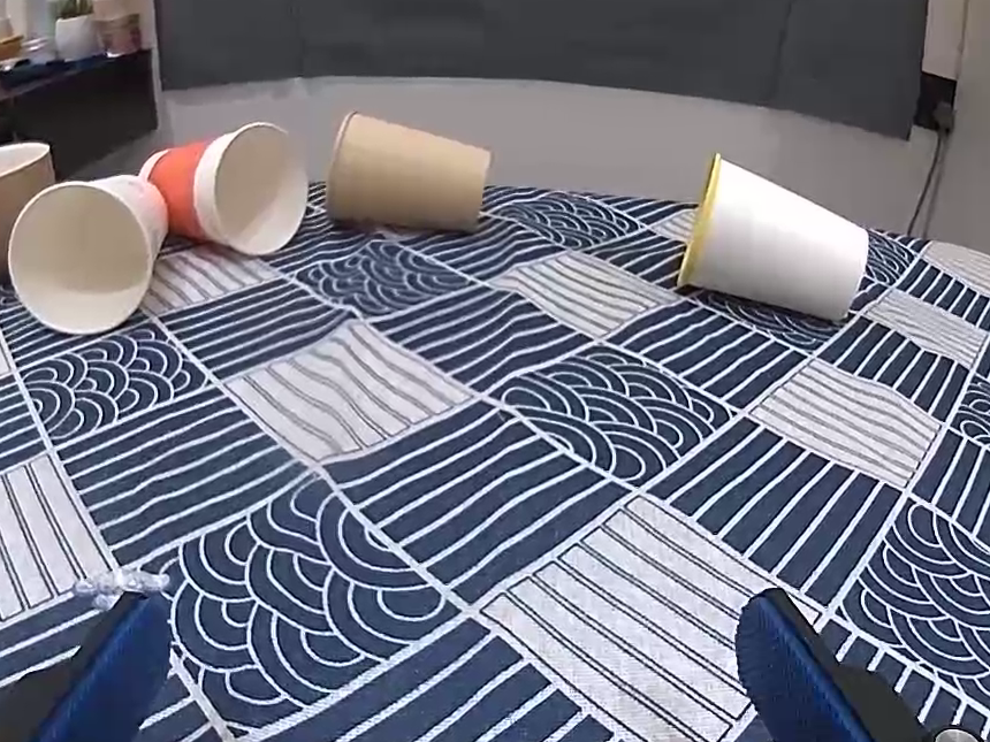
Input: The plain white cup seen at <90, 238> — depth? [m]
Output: 0.307
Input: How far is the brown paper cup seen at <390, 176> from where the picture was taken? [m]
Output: 0.390
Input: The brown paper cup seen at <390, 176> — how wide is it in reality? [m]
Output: 0.058
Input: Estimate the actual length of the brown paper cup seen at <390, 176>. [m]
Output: 0.088
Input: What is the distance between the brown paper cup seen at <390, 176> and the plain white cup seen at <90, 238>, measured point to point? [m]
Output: 0.171
